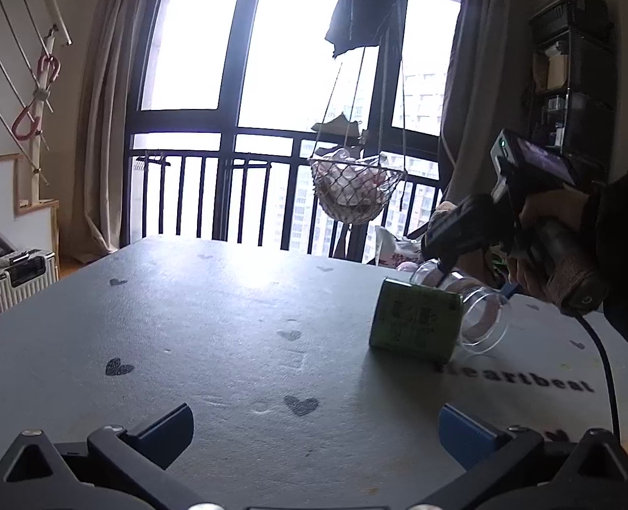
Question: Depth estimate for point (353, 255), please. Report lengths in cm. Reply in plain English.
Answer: From the viewpoint of this photo, point (353, 255) is 226.9 cm away.

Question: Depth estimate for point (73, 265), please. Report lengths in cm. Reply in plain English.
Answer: From the viewpoint of this photo, point (73, 265) is 201.0 cm away.

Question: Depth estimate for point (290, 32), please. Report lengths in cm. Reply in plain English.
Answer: From the viewpoint of this photo, point (290, 32) is 199.3 cm away.

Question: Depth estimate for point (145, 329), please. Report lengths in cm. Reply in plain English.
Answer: From the viewpoint of this photo, point (145, 329) is 35.0 cm away.

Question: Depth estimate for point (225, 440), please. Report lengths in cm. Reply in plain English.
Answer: From the viewpoint of this photo, point (225, 440) is 21.9 cm away.

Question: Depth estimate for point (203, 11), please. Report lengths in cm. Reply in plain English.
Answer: From the viewpoint of this photo, point (203, 11) is 200.8 cm away.

